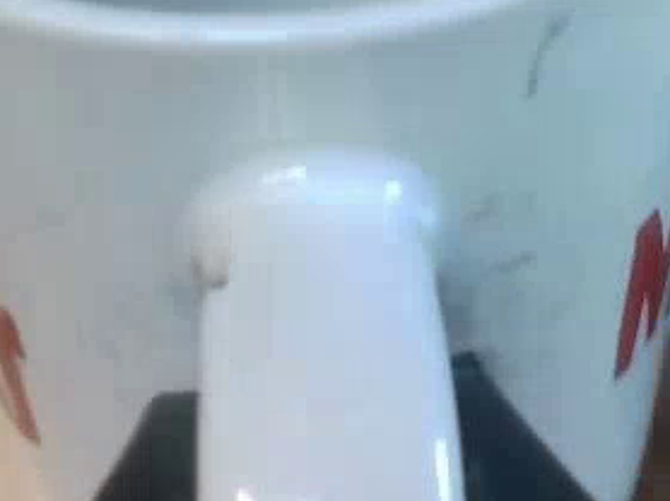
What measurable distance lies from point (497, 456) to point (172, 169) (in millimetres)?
32

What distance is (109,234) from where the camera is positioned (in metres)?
0.116

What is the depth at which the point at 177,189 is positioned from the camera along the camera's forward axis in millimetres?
109

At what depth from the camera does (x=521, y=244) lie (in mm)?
123

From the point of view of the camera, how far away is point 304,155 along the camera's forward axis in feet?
0.346

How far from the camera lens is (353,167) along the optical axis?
0.349ft

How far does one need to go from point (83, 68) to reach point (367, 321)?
0.028 metres

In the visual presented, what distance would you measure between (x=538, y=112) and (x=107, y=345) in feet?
0.140

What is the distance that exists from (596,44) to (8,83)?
45 millimetres

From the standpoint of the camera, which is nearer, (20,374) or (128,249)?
(128,249)

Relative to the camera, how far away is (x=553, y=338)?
0.137 meters

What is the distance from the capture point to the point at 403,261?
105mm

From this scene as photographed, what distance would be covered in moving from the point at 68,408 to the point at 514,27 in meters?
0.058

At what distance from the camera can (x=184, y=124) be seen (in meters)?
0.105

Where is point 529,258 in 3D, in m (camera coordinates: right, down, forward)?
(0.016, 0.001, 0.125)

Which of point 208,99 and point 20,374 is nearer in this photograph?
point 208,99

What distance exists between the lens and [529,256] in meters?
0.125

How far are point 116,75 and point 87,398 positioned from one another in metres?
0.040

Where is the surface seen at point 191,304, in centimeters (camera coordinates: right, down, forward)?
(-1.2, 0.4, 11.9)

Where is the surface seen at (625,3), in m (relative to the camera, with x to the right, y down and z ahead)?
(0.022, -0.019, 0.112)
